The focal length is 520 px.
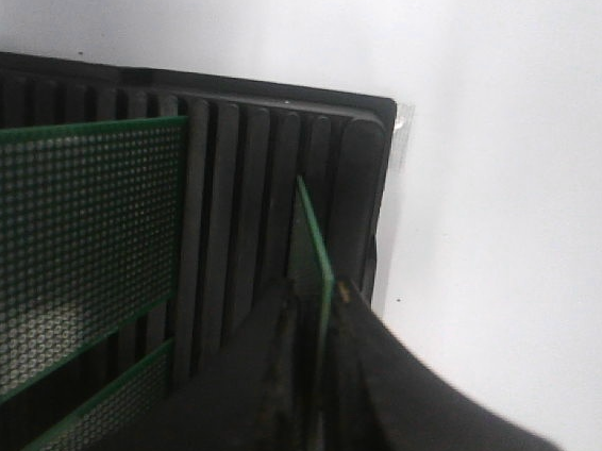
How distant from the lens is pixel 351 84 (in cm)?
19.0

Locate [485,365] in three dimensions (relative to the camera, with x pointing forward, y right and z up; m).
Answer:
(0.208, 0.072, -0.054)

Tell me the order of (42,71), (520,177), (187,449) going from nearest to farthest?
(187,449) → (42,71) → (520,177)

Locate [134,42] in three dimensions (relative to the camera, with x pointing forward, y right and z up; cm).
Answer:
(18.9, -6.1, 6.7)

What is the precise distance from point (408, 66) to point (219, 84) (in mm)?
70

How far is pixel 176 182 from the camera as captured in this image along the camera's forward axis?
163mm

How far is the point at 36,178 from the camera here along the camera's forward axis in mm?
113

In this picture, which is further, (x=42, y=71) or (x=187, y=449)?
(x=42, y=71)

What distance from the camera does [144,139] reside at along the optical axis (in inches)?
5.66

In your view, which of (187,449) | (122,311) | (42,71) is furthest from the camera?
(42,71)

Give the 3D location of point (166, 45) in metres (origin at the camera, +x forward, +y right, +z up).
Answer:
(0.189, -0.049, 0.066)

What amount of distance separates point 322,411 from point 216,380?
34 mm

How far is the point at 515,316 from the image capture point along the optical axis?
204 mm

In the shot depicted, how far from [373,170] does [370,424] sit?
0.335 feet

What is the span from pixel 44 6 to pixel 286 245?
0.411 ft

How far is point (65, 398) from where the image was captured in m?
0.184

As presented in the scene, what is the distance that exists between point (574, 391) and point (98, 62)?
22.1 centimetres

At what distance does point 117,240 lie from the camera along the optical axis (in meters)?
0.143

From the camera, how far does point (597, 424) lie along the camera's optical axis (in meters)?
0.211

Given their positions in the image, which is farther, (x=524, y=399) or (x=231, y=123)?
(x=524, y=399)

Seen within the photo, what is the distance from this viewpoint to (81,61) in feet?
0.589

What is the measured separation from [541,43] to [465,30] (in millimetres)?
28

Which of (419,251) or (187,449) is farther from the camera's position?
(419,251)
